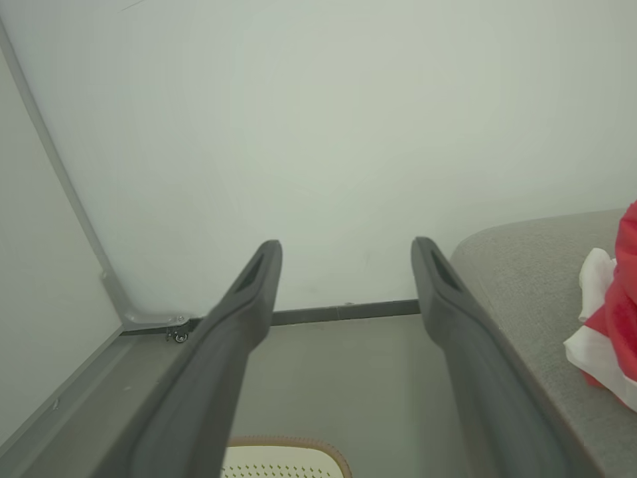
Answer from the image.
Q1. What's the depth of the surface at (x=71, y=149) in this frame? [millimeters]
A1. About 903 mm

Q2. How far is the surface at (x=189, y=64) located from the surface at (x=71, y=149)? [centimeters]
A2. About 42.3 cm

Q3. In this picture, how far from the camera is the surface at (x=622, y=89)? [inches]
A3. About 25.0 in

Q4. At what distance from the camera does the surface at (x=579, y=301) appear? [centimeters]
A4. About 31.9 cm

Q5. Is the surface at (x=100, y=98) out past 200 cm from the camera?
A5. No

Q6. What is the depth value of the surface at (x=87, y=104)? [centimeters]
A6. About 85.0 cm

